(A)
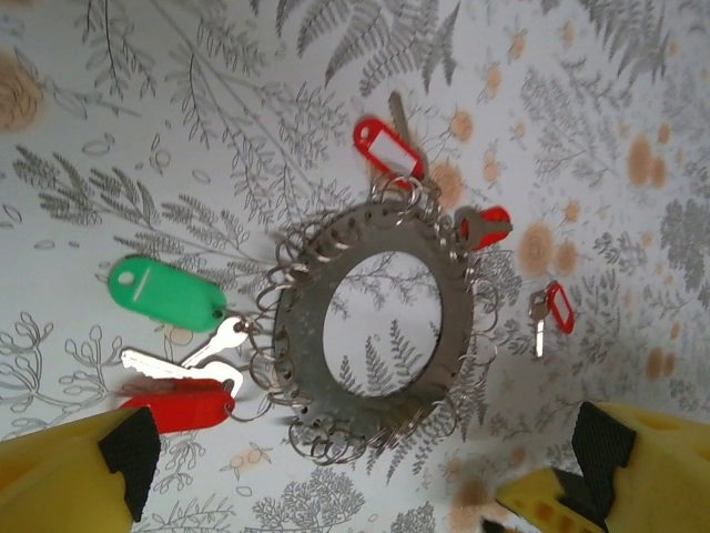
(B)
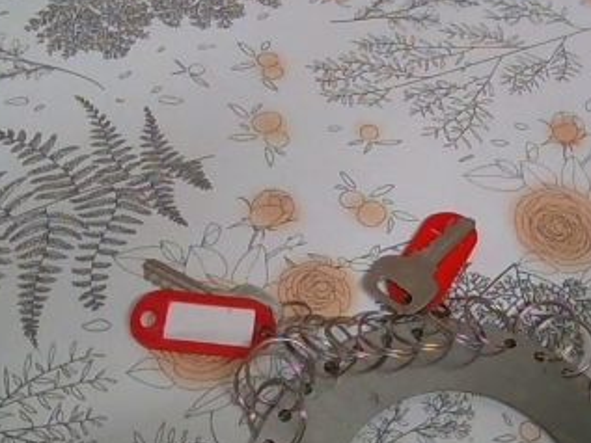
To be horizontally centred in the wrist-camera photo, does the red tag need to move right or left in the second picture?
Left
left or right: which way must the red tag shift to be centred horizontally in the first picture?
Right
